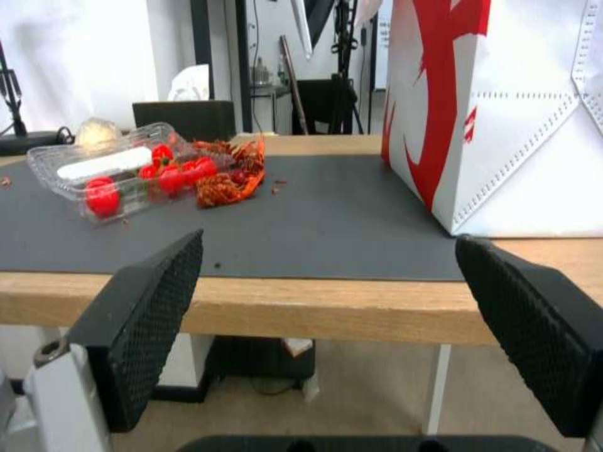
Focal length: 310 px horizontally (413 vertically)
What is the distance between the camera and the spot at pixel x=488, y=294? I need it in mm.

Looks like 101 mm.

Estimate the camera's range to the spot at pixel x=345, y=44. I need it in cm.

Somewhere near 187.1 cm.

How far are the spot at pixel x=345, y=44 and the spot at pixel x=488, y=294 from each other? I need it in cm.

About 197.6 cm apart.

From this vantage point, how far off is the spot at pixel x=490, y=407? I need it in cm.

The camera is 107.8 cm from the spot at pixel x=490, y=407.

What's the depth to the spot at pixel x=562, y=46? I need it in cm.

24.3 cm or so.

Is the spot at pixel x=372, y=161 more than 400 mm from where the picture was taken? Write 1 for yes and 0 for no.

1

